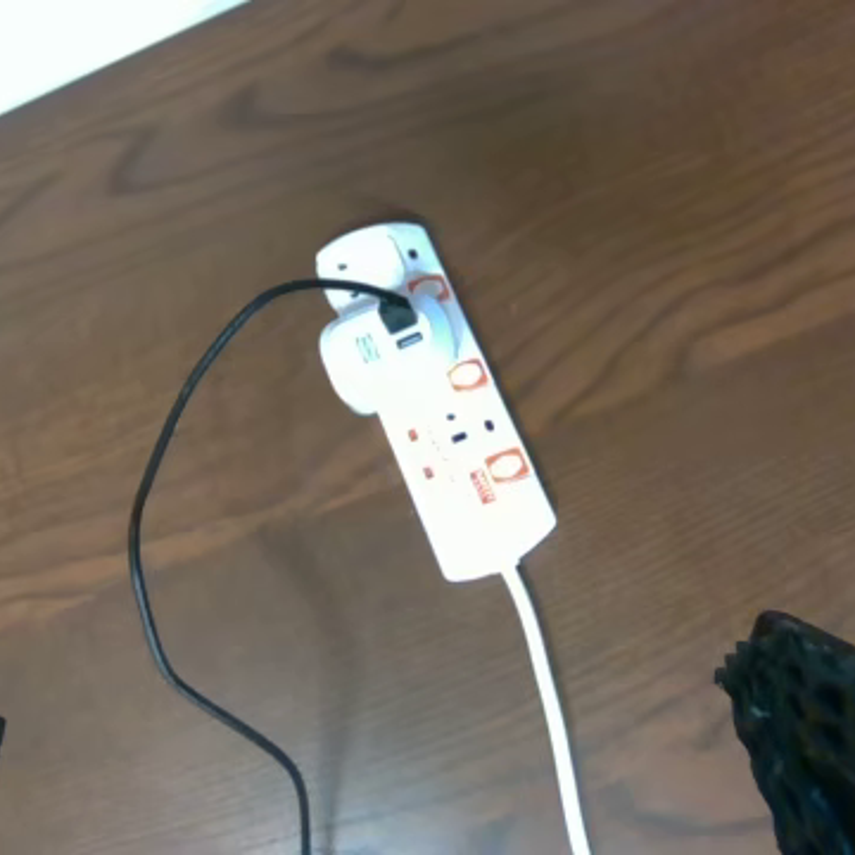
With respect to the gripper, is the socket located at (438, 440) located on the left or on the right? From what I can see, right.
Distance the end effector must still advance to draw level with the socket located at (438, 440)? 30.1 centimeters ahead.
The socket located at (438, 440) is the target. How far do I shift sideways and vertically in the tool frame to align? Go 6.0 centimeters right and 10.8 centimeters down.
